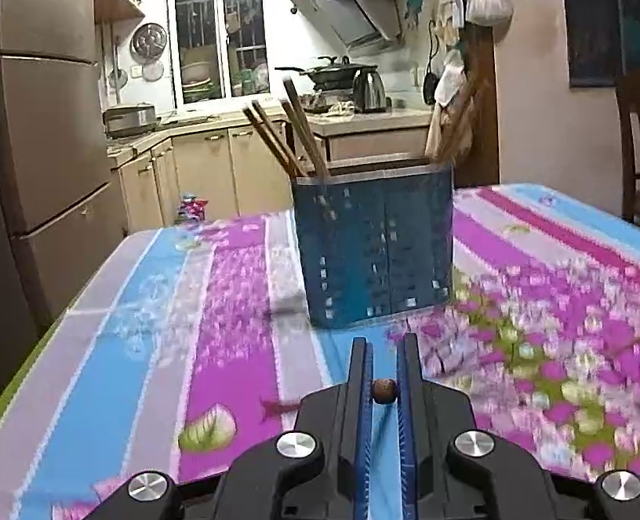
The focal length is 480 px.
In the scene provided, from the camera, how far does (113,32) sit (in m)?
3.102

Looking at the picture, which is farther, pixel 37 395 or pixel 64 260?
pixel 64 260

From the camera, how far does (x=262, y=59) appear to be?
3534 mm

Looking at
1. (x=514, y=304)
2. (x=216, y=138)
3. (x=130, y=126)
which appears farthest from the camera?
(x=216, y=138)

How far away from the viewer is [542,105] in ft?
5.364

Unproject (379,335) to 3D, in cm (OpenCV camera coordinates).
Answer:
(5.3, 6.9, 43.3)

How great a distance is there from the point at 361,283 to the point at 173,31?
3561 mm

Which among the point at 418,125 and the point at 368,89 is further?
the point at 368,89

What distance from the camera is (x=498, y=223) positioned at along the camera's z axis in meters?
0.686

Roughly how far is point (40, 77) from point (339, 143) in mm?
1188

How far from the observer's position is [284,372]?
1.298 feet

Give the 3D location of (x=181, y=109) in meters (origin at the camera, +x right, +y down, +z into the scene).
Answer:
(-1.077, -1.119, 3.458)

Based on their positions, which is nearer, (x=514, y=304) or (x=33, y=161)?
(x=514, y=304)

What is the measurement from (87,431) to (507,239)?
542 mm

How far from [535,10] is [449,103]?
0.507 m

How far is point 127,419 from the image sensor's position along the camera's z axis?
352 mm

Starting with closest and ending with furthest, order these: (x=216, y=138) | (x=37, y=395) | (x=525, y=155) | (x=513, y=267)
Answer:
(x=37, y=395) → (x=513, y=267) → (x=525, y=155) → (x=216, y=138)

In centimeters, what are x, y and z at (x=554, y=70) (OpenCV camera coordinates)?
(89.1, -72.5, 160.1)

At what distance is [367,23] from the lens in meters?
2.394

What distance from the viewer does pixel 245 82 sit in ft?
11.709

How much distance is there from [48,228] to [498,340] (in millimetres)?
907

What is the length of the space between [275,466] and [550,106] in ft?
6.246

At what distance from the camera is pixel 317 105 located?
2.362m
